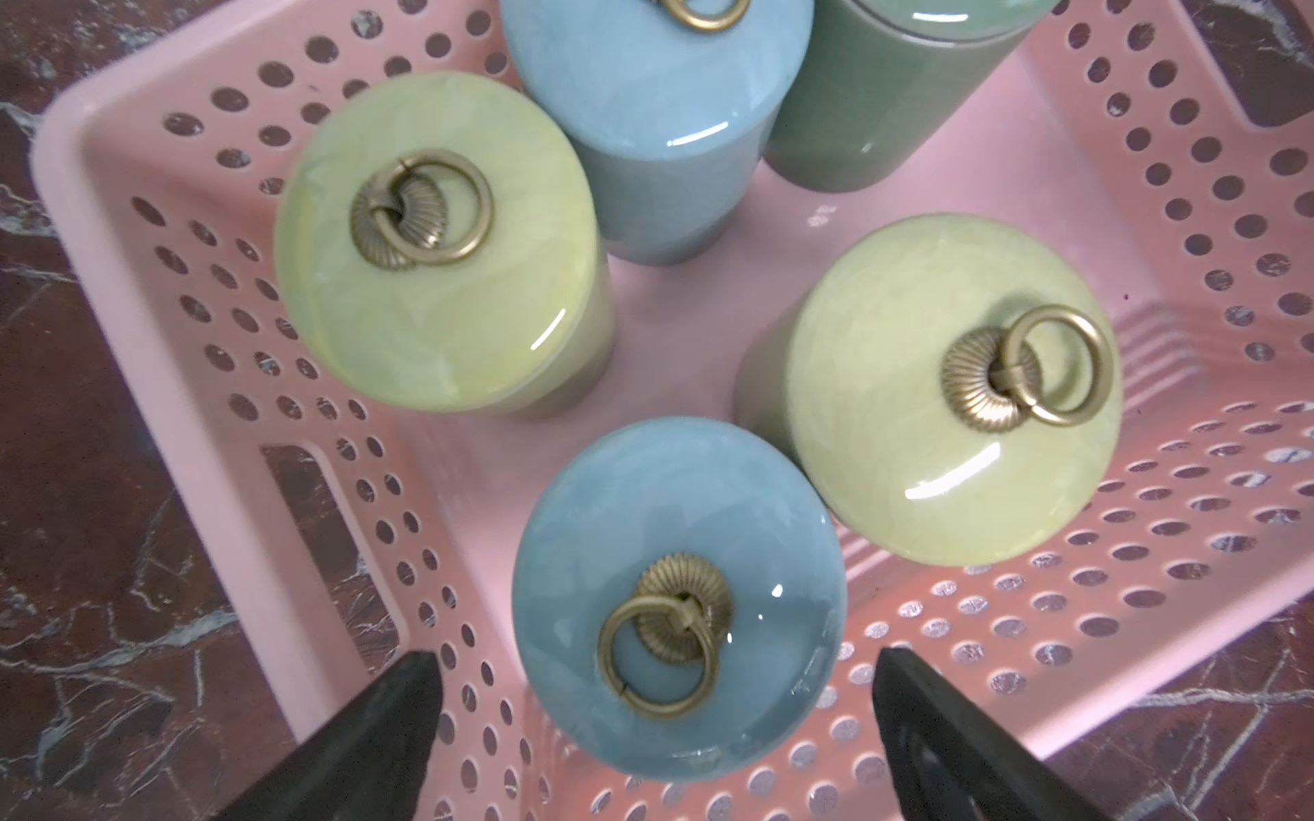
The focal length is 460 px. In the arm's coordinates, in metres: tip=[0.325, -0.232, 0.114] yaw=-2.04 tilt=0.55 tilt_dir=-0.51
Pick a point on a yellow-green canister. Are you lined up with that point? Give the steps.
Yellow-green canister: pixel (953, 391)
Going straight down, the gripper lands at: (656, 664)
Gap right in the picture ≈ 0.065 m
Gap up in the picture ≈ 0.053 m
Picture right, in the arm's axes = (cos(yaw), sin(yaw)) = (cos(-2.04), sin(-2.04)) = (-0.452, -0.892)
Picture up, in the arm's axes = (-sin(yaw), cos(yaw)) = (0.892, -0.452)
Move = gap right * picture right + gap up * picture up = 0.065 * (-0.452, -0.892) + 0.053 * (0.892, -0.452) = (0.018, -0.082) m
New position = tip + move = (0.325, -0.232) + (0.018, -0.082) = (0.343, -0.314) m
Distance to move = sqrt(0.018^2 + (-0.082)^2) = 0.084 m
Lined up (within 0.02 m)? 0.084 >= 0.02, so no
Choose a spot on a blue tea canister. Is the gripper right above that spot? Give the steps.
Blue tea canister: pixel (679, 597)
Going straight down, the gripper lands at: (656, 664)
Gap right in the picture ≈ 0.005 m
Gap up in the picture ≈ 0.013 m
Picture right, in the arm's axes = (cos(yaw), sin(yaw)) = (cos(-2.04), sin(-2.04)) = (-0.452, -0.892)
Picture up, in the arm's axes = (-sin(yaw), cos(yaw)) = (0.892, -0.452)
Move = gap right * picture right + gap up * picture up = 0.005 * (-0.452, -0.892) + 0.013 * (0.892, -0.452) = (0.009, -0.010) m
New position = tip + move = (0.325, -0.232) + (0.009, -0.010) = (0.334, -0.242) m
Distance to move = sqrt(0.009^2 + (-0.010)^2) = 0.013 m
Lined up (within 0.02 m)? 0.013 < 0.02, so yes
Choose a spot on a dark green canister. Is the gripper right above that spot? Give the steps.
Dark green canister: pixel (887, 85)
Going straight down, the gripper lands at: (656, 664)
Gap right in the picture ≈ 0.070 m
Gap up in the picture ≈ 0.142 m
Picture right, in the arm's axes = (cos(yaw), sin(yaw)) = (cos(-2.04), sin(-2.04)) = (-0.452, -0.892)
Picture up, in the arm's axes = (-sin(yaw), cos(yaw)) = (0.892, -0.452)
Move = gap right * picture right + gap up * picture up = 0.070 * (-0.452, -0.892) + 0.142 * (0.892, -0.452) = (0.095, -0.127) m
New position = tip + move = (0.325, -0.232) + (0.095, -0.127) = (0.420, -0.359) m
Distance to move = sqrt(0.095^2 + (-0.127)^2) = 0.159 m
Lined up (within 0.02 m)? 0.159 >= 0.02, so no
